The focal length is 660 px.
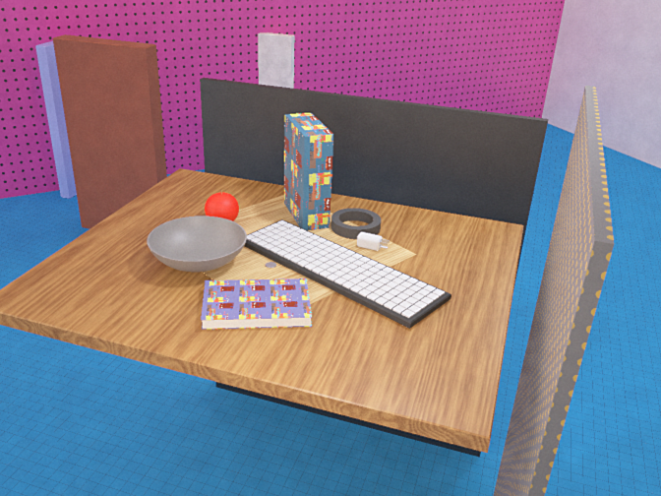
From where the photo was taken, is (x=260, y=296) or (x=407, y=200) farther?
(x=407, y=200)

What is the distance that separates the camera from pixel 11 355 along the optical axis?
7.777ft

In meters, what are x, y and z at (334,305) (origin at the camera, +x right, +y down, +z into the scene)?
(0.008, 0.103, 1.179)

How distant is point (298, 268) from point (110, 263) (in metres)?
0.369

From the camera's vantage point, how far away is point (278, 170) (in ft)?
5.959

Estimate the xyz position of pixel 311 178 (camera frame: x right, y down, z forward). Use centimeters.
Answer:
(-4.0, -14.5, 137.8)

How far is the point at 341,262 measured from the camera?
1.283 meters

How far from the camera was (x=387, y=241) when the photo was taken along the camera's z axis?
1.362 meters

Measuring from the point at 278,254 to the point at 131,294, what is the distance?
29.4 cm

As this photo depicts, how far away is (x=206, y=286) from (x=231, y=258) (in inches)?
3.44

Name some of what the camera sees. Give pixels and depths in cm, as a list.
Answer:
- box (308,170): 136.7 cm
- bowl (197,242): 134.7 cm
- keyboard (348,273): 124.7 cm

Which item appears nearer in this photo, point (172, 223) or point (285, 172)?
point (172, 223)

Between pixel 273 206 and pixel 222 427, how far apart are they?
35.52 inches

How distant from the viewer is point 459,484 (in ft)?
6.374

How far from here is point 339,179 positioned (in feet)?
5.808

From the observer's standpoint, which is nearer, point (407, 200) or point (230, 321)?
point (230, 321)

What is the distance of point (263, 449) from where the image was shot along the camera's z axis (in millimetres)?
2028

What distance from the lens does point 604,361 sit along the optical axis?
2498mm
